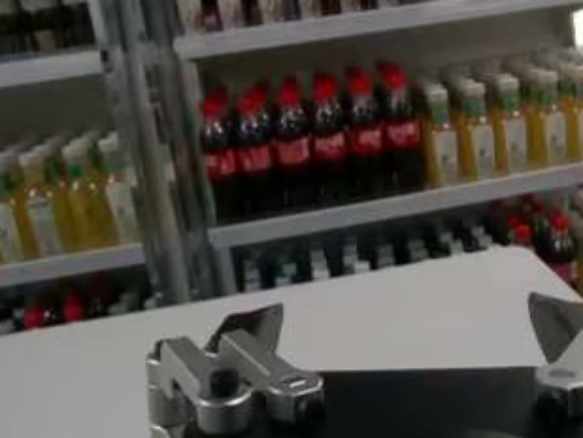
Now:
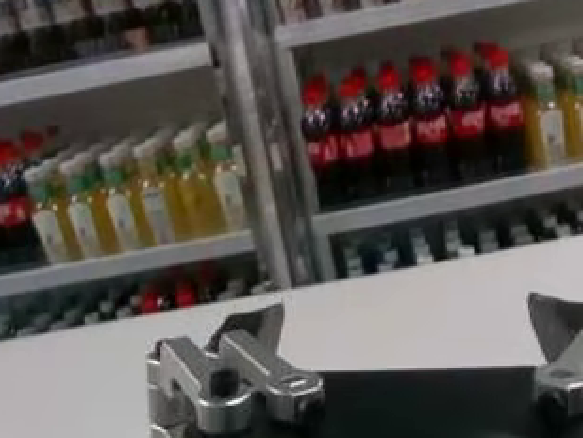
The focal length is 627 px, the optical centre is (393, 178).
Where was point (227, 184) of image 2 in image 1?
[120, 195]
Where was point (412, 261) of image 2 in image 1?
[308, 276]
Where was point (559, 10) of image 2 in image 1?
[460, 33]
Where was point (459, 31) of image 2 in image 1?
[359, 51]
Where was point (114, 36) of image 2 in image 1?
[1, 39]
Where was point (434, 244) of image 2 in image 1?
[332, 258]
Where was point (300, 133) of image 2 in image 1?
[199, 145]
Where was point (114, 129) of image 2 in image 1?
out of view
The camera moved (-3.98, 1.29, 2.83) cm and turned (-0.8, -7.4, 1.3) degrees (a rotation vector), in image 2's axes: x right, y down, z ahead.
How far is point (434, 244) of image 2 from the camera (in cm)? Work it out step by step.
In image 1: (332, 258)
Lens distortion: small
Corrected for the turn = (332, 258) rotated by (0.8, 7.4, -1.3) degrees = (415, 249)
Parallax in x = 415 − 434 = -19 px
Pixels from centre = 415 − 393 = 22 px
Depth = (focal length × move right − pixels from centre × move ahead) / parallax = (627 × (-3.98) − 22 × 2.83) / (-19) = (-2495.46 − 62.26) / (-19) = -2557.72 / (-19) = 134.6 cm
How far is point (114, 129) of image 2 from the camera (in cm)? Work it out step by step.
In image 1: out of view, so can't triangulate
Estimated depth ≈ 148.7 cm
